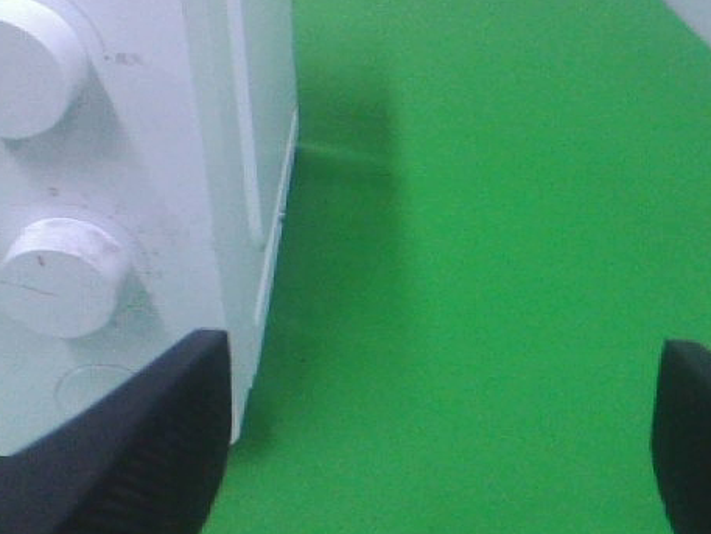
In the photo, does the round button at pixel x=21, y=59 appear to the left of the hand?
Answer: yes
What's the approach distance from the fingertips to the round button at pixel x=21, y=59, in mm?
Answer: Roughly 110 mm ahead of the tips.
